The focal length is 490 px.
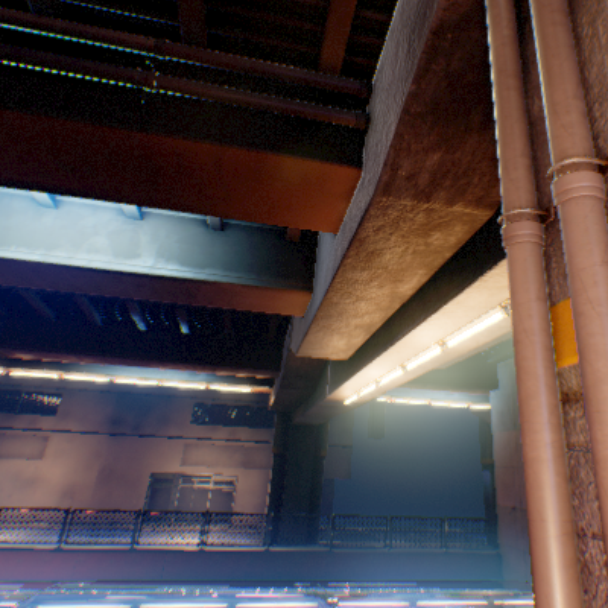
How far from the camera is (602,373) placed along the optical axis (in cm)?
182

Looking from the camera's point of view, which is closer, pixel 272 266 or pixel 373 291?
pixel 373 291

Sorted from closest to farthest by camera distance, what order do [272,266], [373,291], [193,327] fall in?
[373,291] < [272,266] < [193,327]

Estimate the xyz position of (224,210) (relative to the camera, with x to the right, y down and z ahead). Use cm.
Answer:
(-123, -153, 788)

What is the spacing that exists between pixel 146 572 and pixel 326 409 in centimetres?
850

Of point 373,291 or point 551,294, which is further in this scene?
point 373,291

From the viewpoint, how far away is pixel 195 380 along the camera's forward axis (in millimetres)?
27070

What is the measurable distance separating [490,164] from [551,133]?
2.68 metres

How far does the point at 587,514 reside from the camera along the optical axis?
2.37 meters

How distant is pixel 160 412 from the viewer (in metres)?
42.0

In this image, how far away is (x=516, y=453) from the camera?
20.9m

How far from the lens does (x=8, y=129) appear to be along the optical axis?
20.9ft

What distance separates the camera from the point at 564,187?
2073mm

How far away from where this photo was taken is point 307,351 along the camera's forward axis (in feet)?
44.9

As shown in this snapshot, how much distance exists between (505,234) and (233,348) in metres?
20.1

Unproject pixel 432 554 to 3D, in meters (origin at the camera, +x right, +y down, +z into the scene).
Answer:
(5.53, 10.25, 21.43)

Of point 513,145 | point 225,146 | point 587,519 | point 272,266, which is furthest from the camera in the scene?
point 272,266

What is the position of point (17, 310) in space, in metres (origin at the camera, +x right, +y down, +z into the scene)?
(-11.32, 0.03, 21.82)

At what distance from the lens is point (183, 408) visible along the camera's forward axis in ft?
138

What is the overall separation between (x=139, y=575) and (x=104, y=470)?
2196 cm

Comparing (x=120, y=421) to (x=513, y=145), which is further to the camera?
(x=120, y=421)

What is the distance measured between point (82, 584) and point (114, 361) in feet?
27.4

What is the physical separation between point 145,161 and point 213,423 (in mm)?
37493
